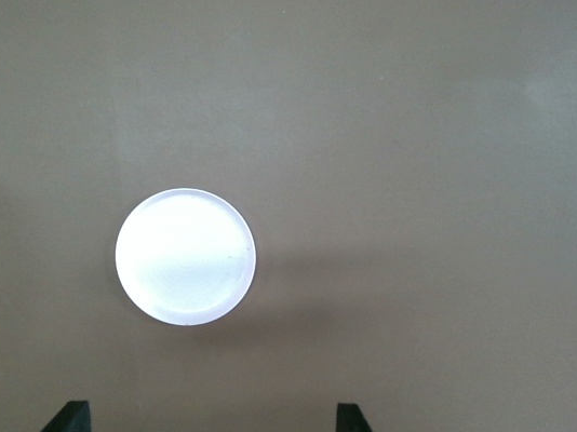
[INFO] breadth of the pale pink plate: 187 mm
[INFO] estimated depth of the pale pink plate: 570 mm
